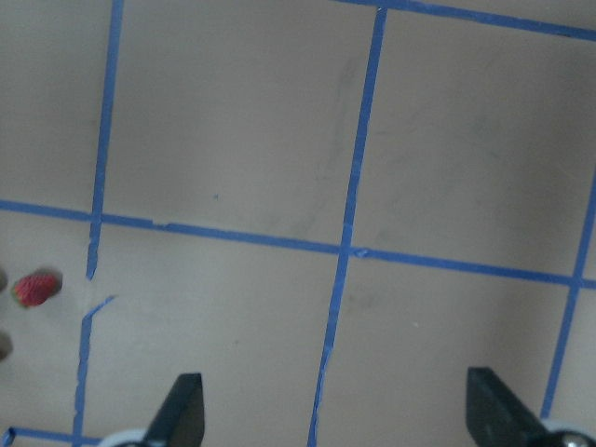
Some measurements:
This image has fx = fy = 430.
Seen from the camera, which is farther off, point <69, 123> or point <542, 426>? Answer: It's point <69, 123>.
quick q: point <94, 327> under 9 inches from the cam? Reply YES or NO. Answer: NO.
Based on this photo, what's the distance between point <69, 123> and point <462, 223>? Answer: Around 15.4 inches.
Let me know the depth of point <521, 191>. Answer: About 16.7 inches.
